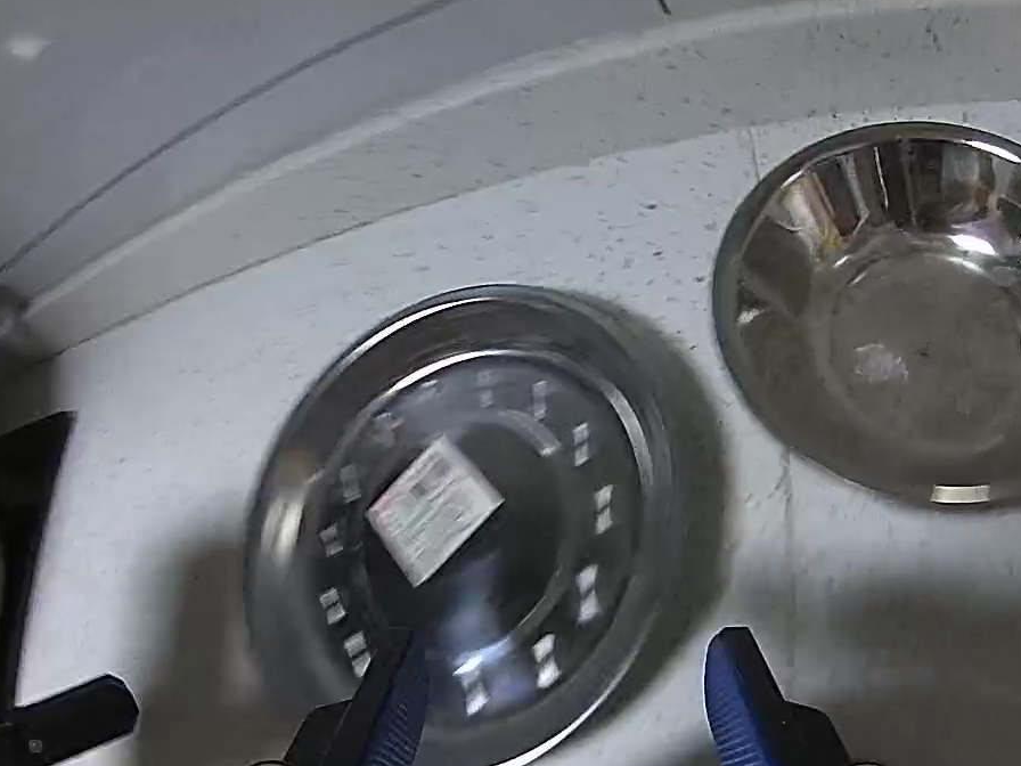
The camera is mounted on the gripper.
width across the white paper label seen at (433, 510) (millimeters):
43
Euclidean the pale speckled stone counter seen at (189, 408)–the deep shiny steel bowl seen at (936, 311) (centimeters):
34
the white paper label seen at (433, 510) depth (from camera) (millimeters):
240
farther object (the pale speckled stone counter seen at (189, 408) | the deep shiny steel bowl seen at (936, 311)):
pale speckled stone counter
